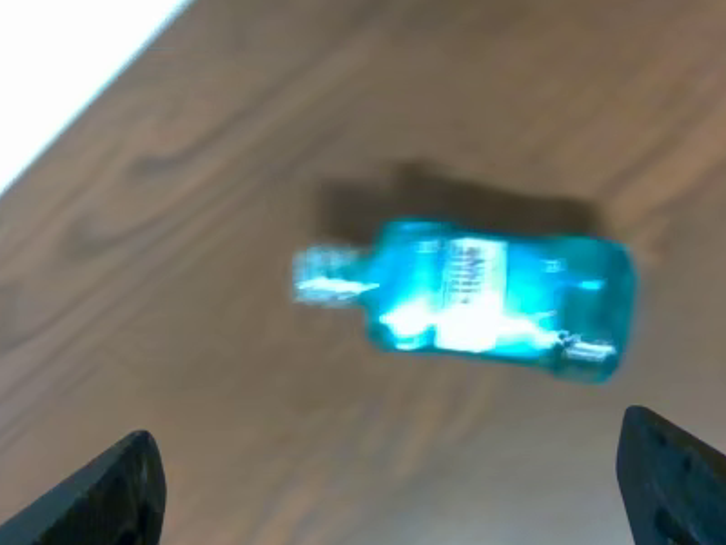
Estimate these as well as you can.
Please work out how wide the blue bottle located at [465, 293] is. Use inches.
2.6 inches
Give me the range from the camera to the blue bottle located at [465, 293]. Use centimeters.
30.8 centimeters
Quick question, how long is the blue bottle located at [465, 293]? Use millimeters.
202 millimeters
